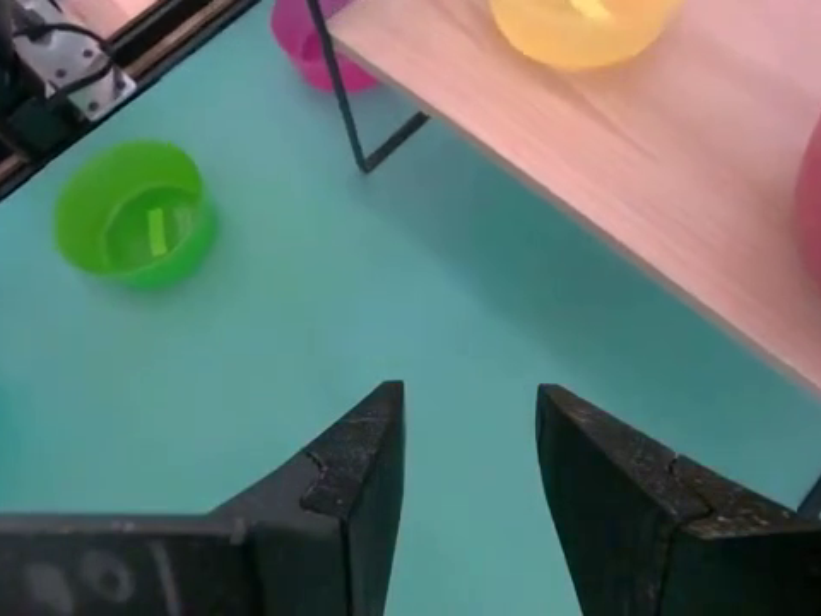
[request] Planning a pinch grasp: is the green bowl at (134,207) narrower than the 7 cm finger gap?
[reply] no
[request] How far is the green bowl at (134,207) from where the picture was taken? Roughly is fine. Reply in plain English.
[reply] Seen from the camera, the green bowl at (134,207) lies at a depth of 48 cm.
